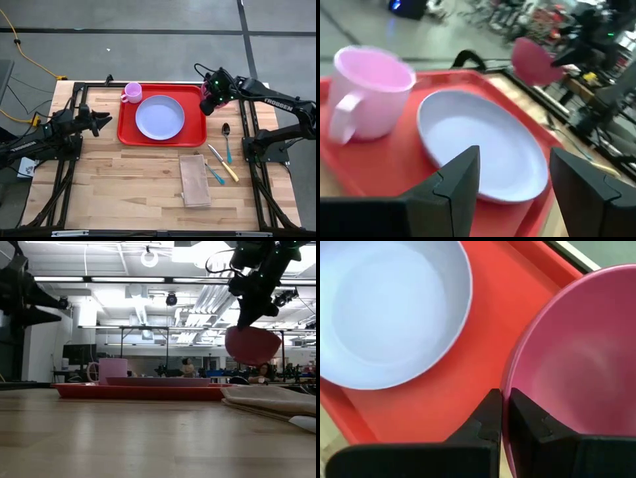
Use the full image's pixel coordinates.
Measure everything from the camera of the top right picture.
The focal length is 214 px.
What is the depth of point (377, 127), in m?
0.27
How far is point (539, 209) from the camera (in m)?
0.34
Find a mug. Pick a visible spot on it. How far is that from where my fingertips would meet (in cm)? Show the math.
Where the fingertips would meet: at (518, 157), depth ≈ 11.0 cm
Mug: at (369, 92), depth ≈ 22.8 cm
Forward = object depth − fingertip depth = 22.8 − 11.0 = 11.8 cm
Right of the fingertips ≈ -14.9 cm
Down from the fingertips ≈ -4.9 cm
Straight-line distance = √(forward² + right² + down²) = √(11.8² + (-14.9)² + (-4.9)²) = 19.6 cm
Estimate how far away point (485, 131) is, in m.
0.45
